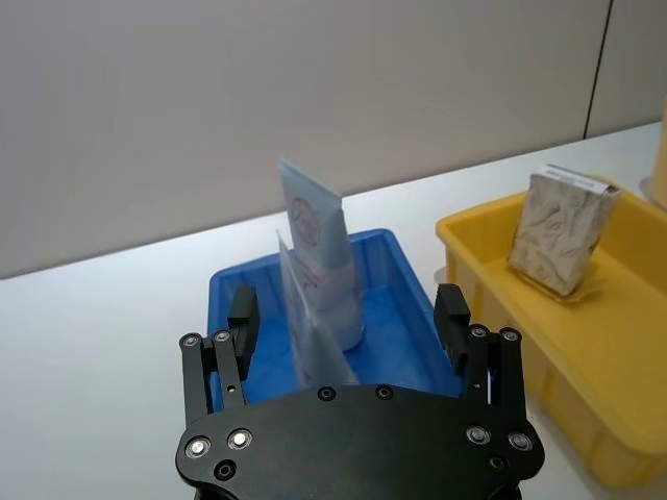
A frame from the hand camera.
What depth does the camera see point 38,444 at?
357mm, roughly.

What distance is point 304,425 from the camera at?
113mm or so.

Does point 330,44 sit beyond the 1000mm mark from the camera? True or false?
False.

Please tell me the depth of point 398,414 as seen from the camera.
115mm, roughly.

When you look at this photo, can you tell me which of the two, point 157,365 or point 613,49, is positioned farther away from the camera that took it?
I'd go with point 613,49.

